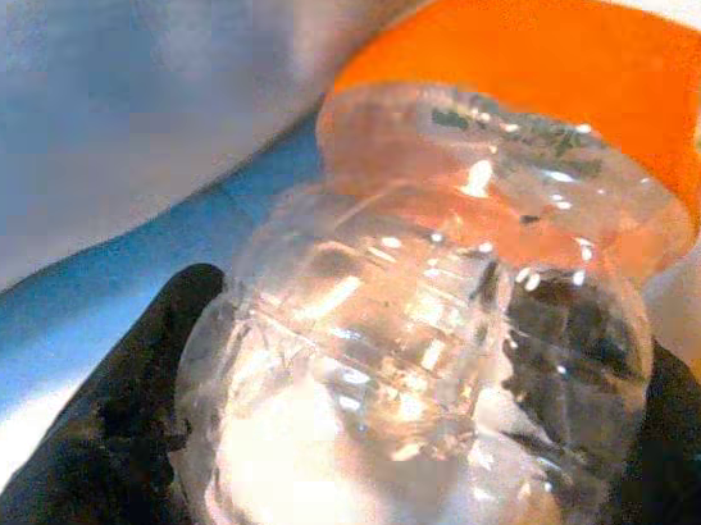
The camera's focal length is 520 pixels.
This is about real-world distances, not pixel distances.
Input: I'm wondering how far pixel x=656, y=3 is from pixel x=78, y=464.
Output: Around 91 millimetres
Input: What's the depth to pixel x=104, y=456?
Output: Around 60 millimetres
Input: What's the 3D distance pixel x=619, y=383 to pixel x=113, y=459?
Output: Around 63 millimetres
Input: How far off is pixel x=619, y=383 from whoever took this picture?
Output: Around 66 millimetres
Input: Estimate the real-world distance between pixel x=104, y=456 and pixel x=601, y=88.
Output: Around 73 millimetres
